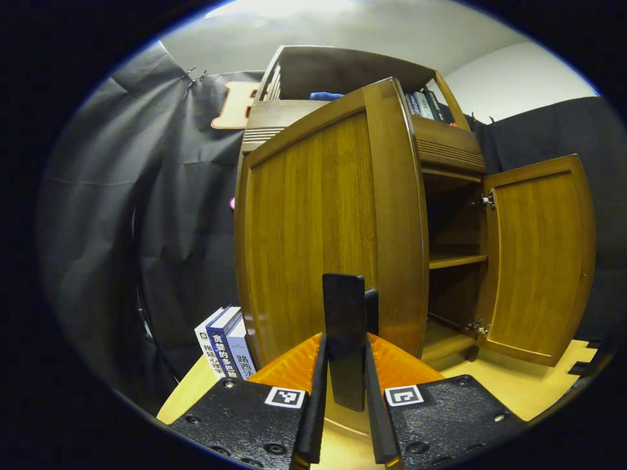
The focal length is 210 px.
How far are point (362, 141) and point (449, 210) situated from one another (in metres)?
0.524

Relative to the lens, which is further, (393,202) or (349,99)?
(349,99)

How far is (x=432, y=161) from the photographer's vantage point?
352 mm

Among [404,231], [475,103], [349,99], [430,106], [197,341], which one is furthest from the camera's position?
[475,103]

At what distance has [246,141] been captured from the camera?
1.048 feet

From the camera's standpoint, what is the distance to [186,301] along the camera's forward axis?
591mm

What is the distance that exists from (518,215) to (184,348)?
1.021 metres

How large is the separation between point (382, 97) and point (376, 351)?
21.2cm

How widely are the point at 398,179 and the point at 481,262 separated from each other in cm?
45.9

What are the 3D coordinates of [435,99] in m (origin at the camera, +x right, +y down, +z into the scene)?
(0.391, -0.529, 0.484)

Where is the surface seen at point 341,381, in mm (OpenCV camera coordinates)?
(14, 107, 106)

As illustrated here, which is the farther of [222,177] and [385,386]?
[222,177]

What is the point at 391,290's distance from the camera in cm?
13.6

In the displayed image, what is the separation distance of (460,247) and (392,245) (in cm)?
49.9

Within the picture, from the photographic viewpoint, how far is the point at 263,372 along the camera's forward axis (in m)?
0.082

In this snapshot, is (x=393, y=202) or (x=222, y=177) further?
(x=222, y=177)

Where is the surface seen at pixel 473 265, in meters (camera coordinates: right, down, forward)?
(0.411, 0.090, 0.436)

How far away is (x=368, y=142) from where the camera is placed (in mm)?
151

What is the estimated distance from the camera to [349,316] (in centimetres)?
10.9

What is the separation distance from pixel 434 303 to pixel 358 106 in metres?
0.719

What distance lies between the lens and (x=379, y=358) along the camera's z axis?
9.1 cm

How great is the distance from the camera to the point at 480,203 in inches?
15.56

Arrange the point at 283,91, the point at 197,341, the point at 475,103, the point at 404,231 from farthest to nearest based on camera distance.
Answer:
1. the point at 475,103
2. the point at 283,91
3. the point at 197,341
4. the point at 404,231
